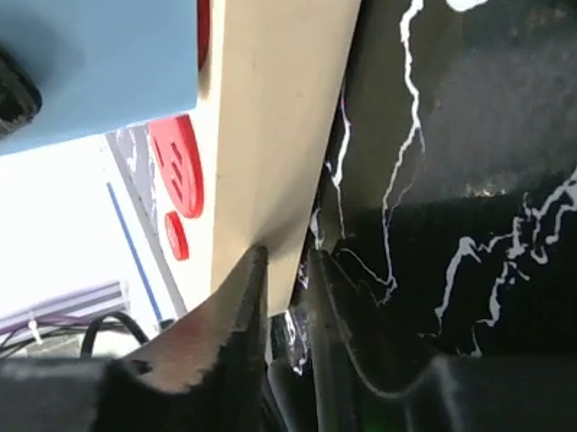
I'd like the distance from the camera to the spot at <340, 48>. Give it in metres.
Estimated at 0.107 metres.
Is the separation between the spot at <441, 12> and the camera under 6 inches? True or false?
True.
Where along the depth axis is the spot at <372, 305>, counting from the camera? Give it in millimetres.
Around 103 millimetres.
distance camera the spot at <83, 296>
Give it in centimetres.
72.4 centimetres, roughly.
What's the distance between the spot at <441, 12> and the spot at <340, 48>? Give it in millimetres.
They're about 24 millimetres apart.
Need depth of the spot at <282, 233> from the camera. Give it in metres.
0.148 metres from the camera.
